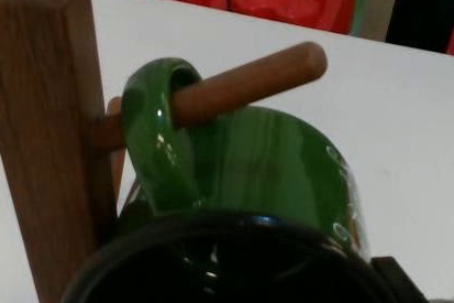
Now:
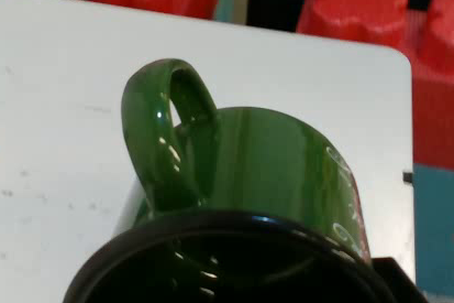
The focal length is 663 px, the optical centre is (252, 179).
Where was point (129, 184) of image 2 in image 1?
hidden
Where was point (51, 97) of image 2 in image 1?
hidden
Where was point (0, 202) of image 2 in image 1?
hidden
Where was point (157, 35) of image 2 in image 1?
hidden
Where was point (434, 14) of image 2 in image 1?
out of view
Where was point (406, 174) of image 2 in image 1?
out of view
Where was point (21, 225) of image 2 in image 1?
hidden
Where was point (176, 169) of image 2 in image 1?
moved
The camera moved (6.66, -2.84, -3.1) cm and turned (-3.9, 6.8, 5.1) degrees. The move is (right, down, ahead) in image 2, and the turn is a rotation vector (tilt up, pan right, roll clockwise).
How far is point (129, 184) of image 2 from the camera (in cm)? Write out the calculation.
Match in image 1: hidden, so can't triangulate
Depth ≈ 57.1 cm
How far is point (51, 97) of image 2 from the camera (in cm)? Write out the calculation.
Match in image 1: hidden, so can't triangulate
Depth ≈ 63.5 cm
